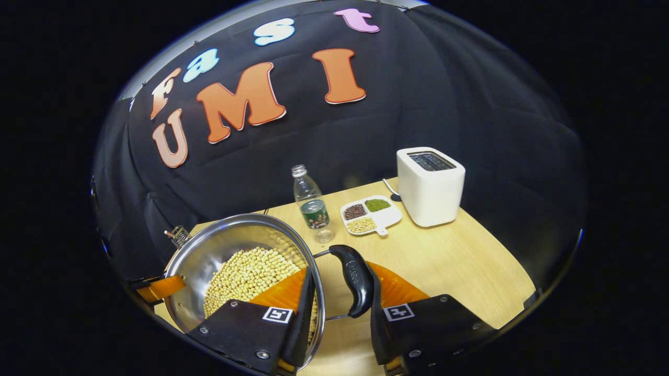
I'm trying to figure out if the worktop seen at [444, 250] or the spot at pixel [221, 236] is closer to the camera. Which?
=> The spot at pixel [221, 236].
What's the depth of the spot at pixel [434, 190] in this frame? Roughly is fine. Say it as you would aloud.
=> Thirty-one centimetres.
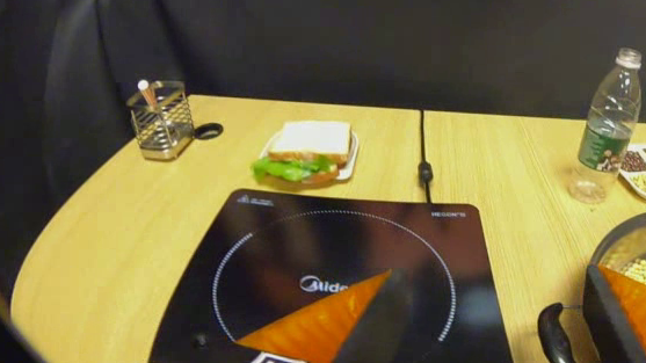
I'm trying to figure out if the spot at pixel [438, 86] or the sandwich plate seen at [306, 150] is closer to the camera. Which?
=> The sandwich plate seen at [306, 150].
What's the depth of the black induction cooktop seen at [441, 358] in this frame? Roughly is fine. Say it as you would aloud.
=> Twenty-three centimetres.
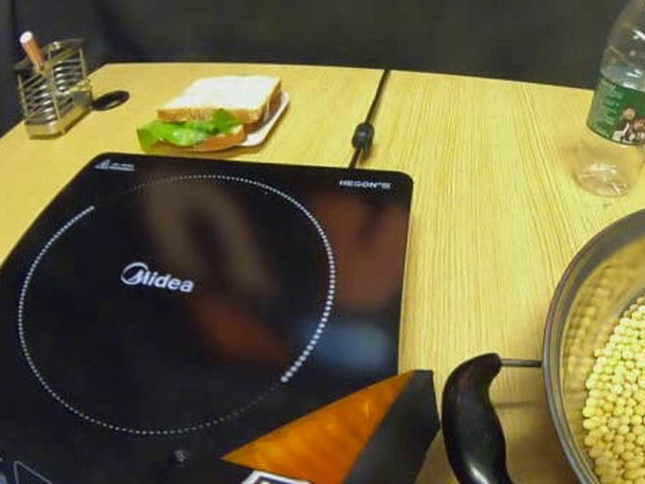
I'm trying to figure out if the plate seen at [268, 124] or the black induction cooktop seen at [189, 303] is closer to the camera. Which?
=> The black induction cooktop.
What's the depth of the spot at pixel [219, 360] in this frame? Roughly is fine. Say it as you would aloud.
=> Twenty-one centimetres.
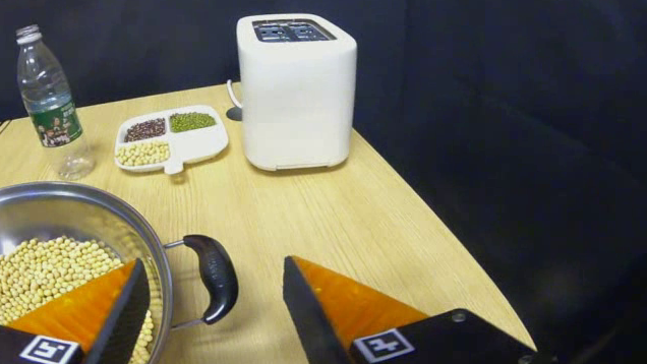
I'm trying to figure out if the spot at pixel [40, 225] or the spot at pixel [199, 134] is closer to the camera. Which?
=> The spot at pixel [40, 225].
What's the depth of the spot at pixel [100, 33] in this frame? Roughly is fine. Say it as you would aloud.
=> Forty-seven centimetres.
